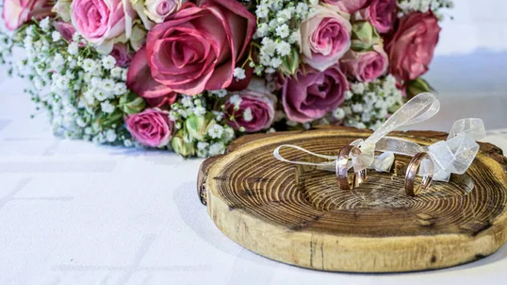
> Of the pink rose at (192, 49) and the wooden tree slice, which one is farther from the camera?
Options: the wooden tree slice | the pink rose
the pink rose
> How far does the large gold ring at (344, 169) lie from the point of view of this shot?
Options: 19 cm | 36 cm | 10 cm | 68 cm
68 cm
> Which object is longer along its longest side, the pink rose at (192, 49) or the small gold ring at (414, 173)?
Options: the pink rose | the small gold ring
the pink rose
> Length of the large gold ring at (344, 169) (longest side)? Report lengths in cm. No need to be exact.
2 cm
